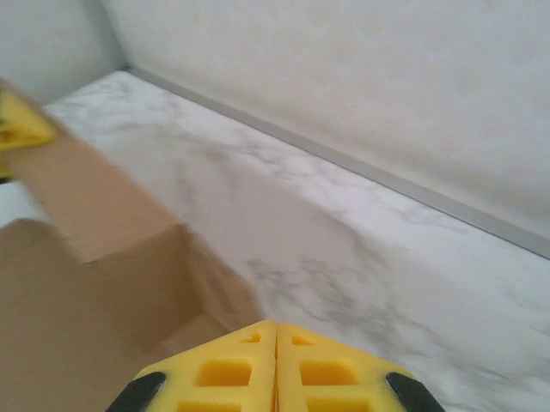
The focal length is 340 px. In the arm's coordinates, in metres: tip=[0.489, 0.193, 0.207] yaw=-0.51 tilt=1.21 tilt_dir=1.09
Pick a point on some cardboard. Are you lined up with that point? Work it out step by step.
Cardboard: at (112, 289)
Going straight down, the gripper lands: below the image
Gap right in the image ~ -0.085 m
Gap up in the image ~ 0.047 m
Image right, in the arm's axes = (cos(yaw), sin(yaw)) = (cos(-0.51), sin(-0.51)) = (0.873, -0.488)
Image up, in the arm's axes = (-sin(yaw), cos(yaw)) = (0.488, 0.873)
Move = gap right * image right + gap up * image up = -0.085 * (0.873, -0.488) + 0.047 * (0.488, 0.873) = (-0.051, 0.083) m
New position = tip + move = (0.489, 0.193) + (-0.051, 0.083) = (0.438, 0.276) m
Distance to move = sqrt((-0.051)**2 + 0.083**2) = 0.097 m
Lined up (within 0.02 m)? 0.097 >= 0.02, so no
